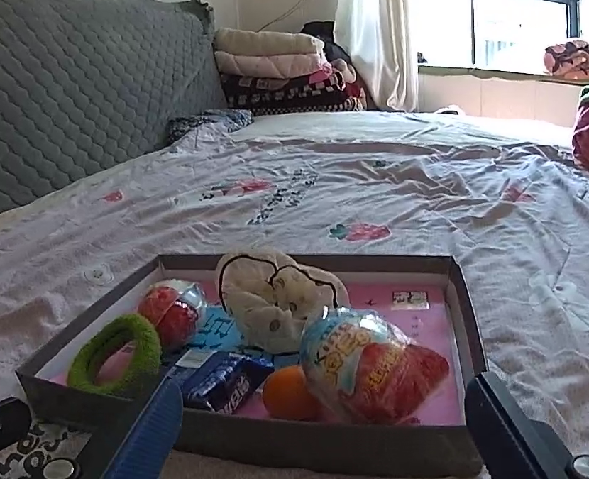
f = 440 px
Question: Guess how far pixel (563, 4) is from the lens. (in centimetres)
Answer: About 272.8 centimetres

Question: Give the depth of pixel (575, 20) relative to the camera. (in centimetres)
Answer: About 272.5 centimetres

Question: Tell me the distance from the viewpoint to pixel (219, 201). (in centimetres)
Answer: About 69.2 centimetres

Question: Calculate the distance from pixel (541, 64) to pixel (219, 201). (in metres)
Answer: About 2.787 metres

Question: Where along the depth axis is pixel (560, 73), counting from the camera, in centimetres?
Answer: About 239.6 centimetres

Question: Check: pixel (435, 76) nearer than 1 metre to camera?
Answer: No

